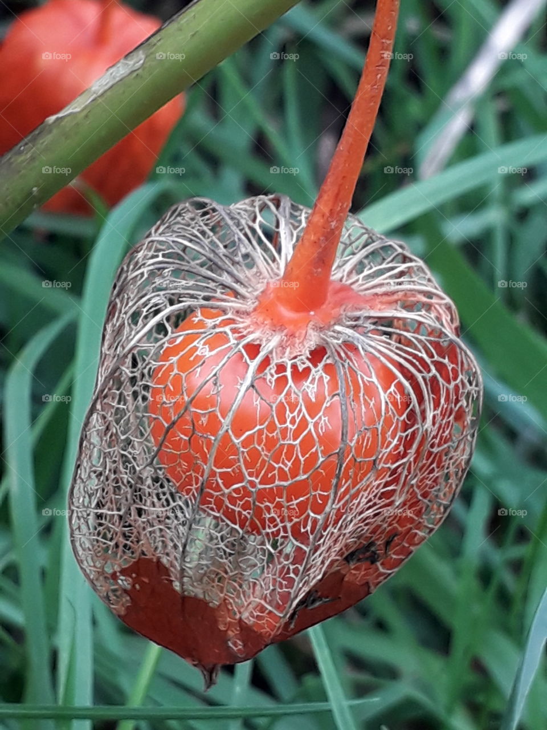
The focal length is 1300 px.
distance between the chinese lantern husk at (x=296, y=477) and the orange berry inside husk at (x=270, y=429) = 0.5 centimetres
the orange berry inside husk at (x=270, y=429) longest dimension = 2.4 centimetres
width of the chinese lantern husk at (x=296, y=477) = 3.8 centimetres
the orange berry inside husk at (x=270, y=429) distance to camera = 12.2 centimetres
